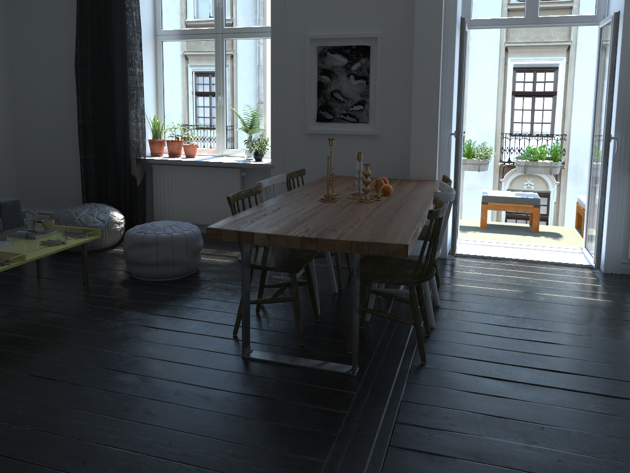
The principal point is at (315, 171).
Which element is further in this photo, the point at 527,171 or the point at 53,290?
the point at 527,171

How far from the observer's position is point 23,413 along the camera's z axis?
2.34 m

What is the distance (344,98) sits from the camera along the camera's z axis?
4917mm

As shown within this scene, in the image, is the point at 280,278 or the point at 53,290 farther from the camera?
the point at 53,290

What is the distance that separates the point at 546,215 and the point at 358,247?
36.8 ft

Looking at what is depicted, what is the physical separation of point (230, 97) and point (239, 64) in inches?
14.0

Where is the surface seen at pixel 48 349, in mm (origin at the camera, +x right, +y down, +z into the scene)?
(-1452, 966, 2949)

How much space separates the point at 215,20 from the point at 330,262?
3154mm

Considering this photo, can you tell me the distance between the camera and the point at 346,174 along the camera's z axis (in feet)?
16.4

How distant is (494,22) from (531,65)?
311 inches

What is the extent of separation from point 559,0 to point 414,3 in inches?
937

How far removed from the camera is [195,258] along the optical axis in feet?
13.9

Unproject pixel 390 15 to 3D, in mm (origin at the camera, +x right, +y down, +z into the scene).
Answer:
(661, -1362, 4712)

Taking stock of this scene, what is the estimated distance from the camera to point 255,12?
559 cm

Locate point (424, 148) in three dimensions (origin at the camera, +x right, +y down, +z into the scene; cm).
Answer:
(92, -19, 456)

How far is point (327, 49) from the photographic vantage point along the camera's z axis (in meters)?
4.91

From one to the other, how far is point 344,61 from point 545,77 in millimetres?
8824

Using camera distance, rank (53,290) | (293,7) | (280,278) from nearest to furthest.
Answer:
(280,278)
(53,290)
(293,7)

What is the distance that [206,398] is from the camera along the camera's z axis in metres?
2.48

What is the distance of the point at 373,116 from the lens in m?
4.86

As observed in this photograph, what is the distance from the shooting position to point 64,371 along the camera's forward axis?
2708mm

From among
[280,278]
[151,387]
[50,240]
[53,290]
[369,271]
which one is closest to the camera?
[151,387]
